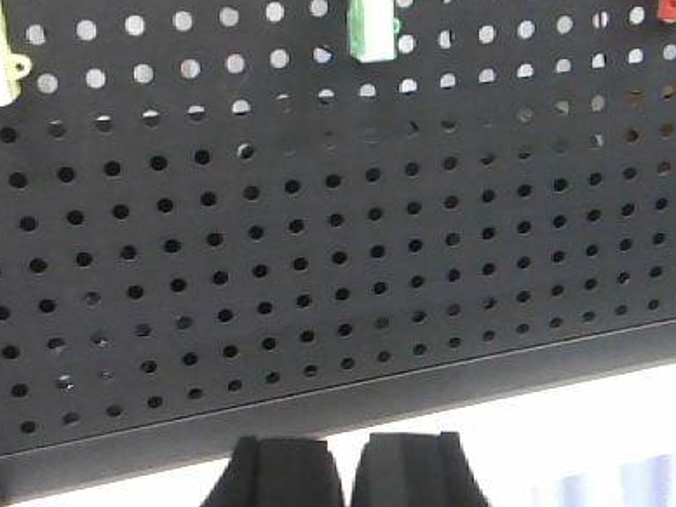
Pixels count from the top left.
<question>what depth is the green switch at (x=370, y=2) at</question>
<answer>about 28.6cm</answer>
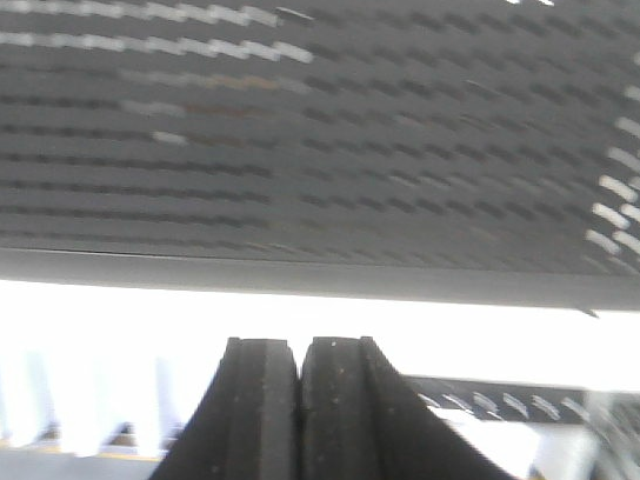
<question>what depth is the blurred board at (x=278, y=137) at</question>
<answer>about 30.7cm</answer>
